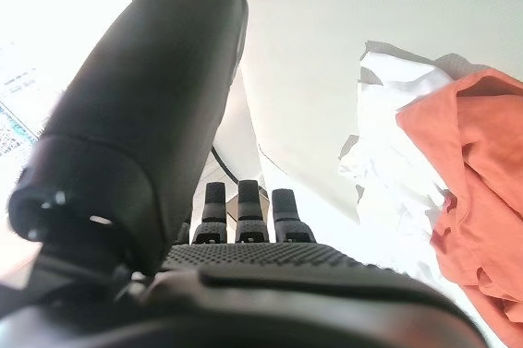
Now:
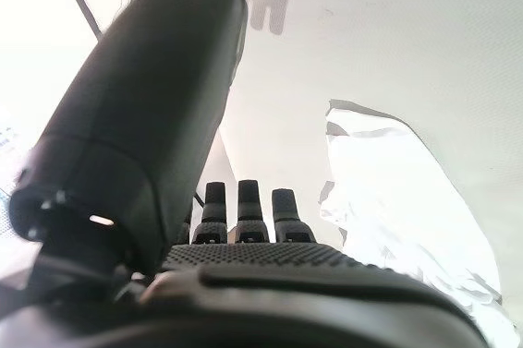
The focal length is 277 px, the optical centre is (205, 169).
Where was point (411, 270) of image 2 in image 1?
[425, 231]
